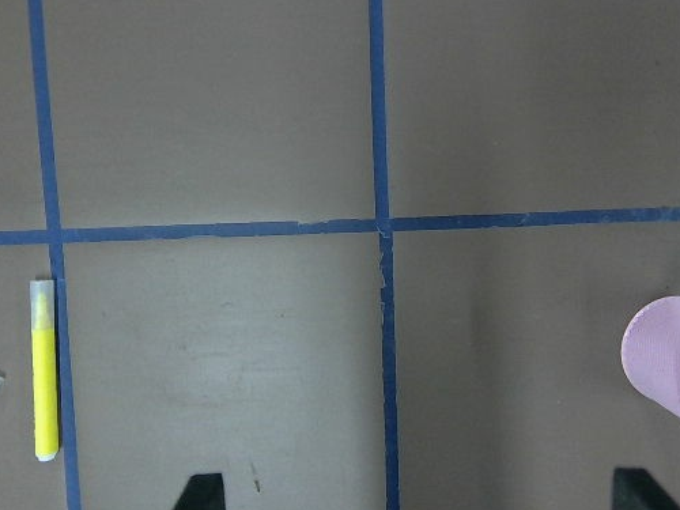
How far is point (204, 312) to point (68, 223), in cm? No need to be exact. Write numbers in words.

twelve centimetres

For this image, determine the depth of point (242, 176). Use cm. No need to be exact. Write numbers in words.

forty-six centimetres

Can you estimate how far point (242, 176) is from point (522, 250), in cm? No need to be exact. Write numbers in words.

twenty-one centimetres

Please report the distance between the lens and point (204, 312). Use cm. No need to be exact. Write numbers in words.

forty-seven centimetres

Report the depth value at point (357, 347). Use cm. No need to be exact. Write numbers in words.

forty-seven centimetres

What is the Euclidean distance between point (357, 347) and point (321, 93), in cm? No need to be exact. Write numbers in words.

nineteen centimetres

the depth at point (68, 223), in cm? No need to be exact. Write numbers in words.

forty-six centimetres

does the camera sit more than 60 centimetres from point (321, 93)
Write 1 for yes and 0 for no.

0

